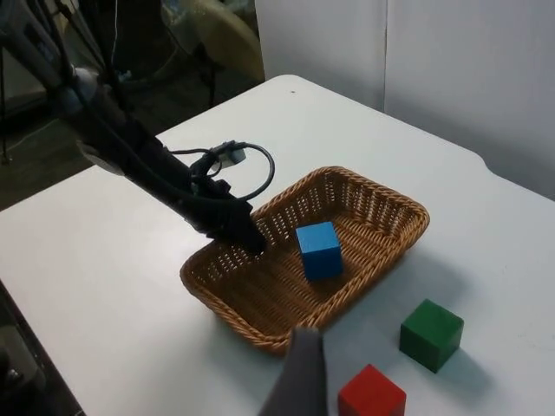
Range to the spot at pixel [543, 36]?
76.1 cm
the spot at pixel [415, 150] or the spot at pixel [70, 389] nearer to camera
The spot at pixel [70, 389]
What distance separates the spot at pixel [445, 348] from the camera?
58.4 cm
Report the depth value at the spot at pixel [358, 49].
107.4 cm
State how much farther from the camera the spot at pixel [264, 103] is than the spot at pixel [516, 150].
20.4 cm
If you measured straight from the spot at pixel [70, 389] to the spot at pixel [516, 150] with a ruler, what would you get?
76.8 cm
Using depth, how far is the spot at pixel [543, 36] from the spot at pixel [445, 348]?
48.3 cm
